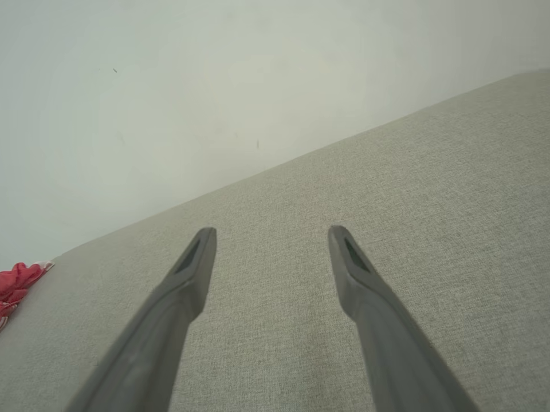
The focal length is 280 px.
| real distance the spot at pixel (409,353) to the spot at pixel (215,85) | 587 mm. |
| further back: the spot at pixel (447,320) or the spot at pixel (375,146) | The spot at pixel (375,146). |
| depth to the spot at pixel (215,85) | 562 mm. |
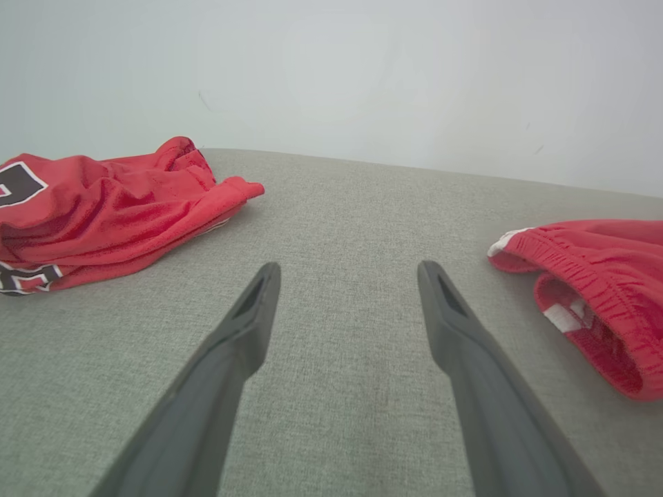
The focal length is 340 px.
| real distance the spot at pixel (47,24) to the jersey located at (81,207) | 590 mm. |
| further back: the jersey located at (81,207) or the spot at pixel (79,119) | The spot at pixel (79,119). |
| depth to the spot at pixel (47,24) | 567 mm. |
